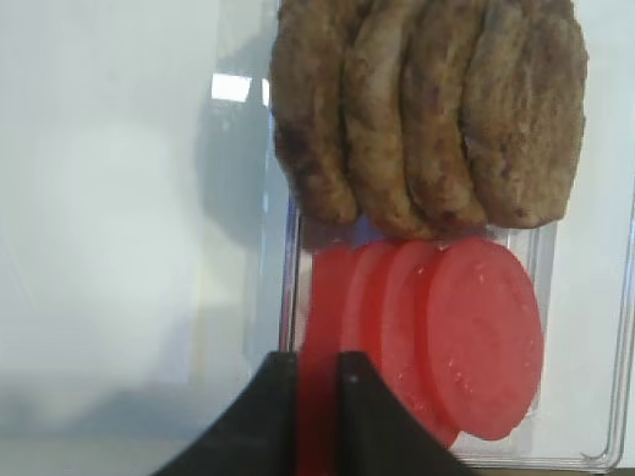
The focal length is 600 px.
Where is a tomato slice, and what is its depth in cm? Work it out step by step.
Pixel: (480, 339)
Edges: (479, 239), (479, 437)
Span in the image = 437 − 239 = 198 px
Real span ≈ 7.8 cm
Distance = focal length × real span / span in the image = 600 × 7.8 / 198 = 23.6 cm
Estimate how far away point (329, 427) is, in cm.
11.5
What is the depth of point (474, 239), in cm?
24.0
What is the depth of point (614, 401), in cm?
28.7
